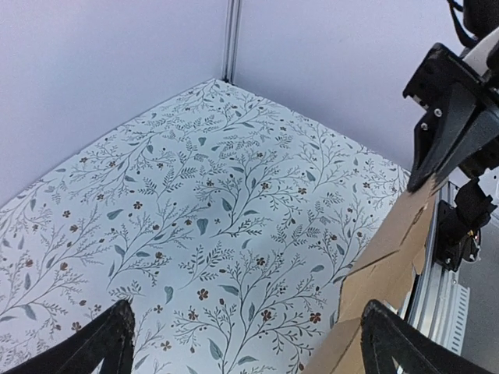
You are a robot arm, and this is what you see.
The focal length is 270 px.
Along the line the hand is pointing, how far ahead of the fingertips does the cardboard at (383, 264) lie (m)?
0.038 m

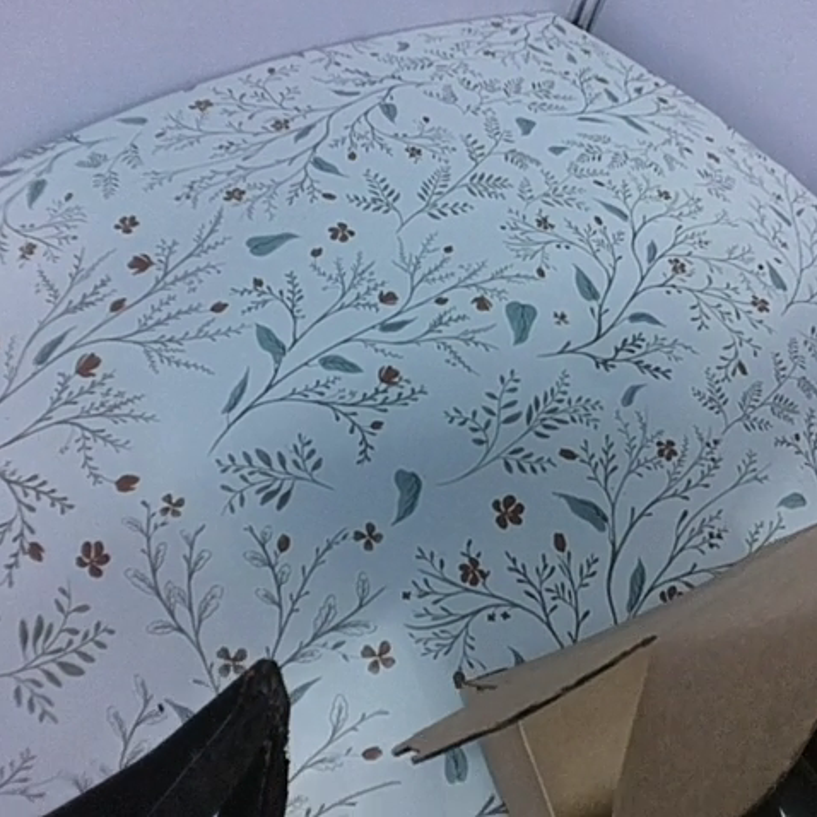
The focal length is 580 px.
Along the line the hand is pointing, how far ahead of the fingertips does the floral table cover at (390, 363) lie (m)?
0.224 m

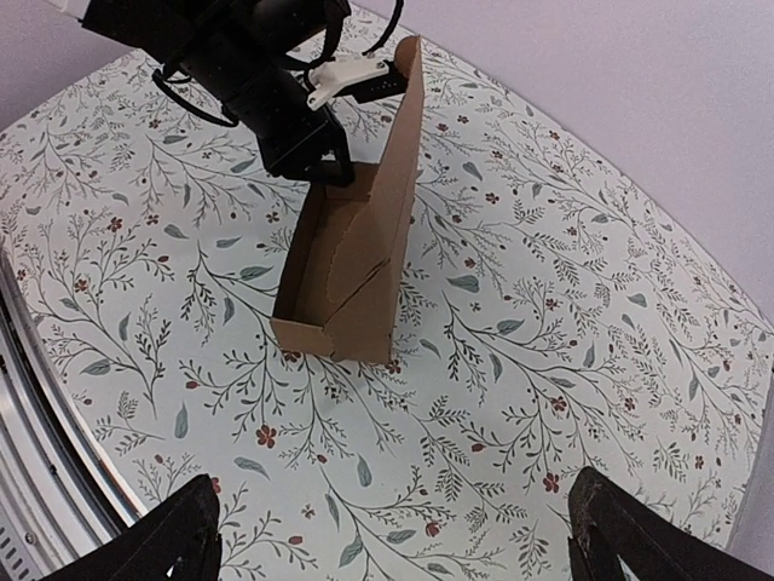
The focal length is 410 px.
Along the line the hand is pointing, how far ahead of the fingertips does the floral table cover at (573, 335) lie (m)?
0.276 m

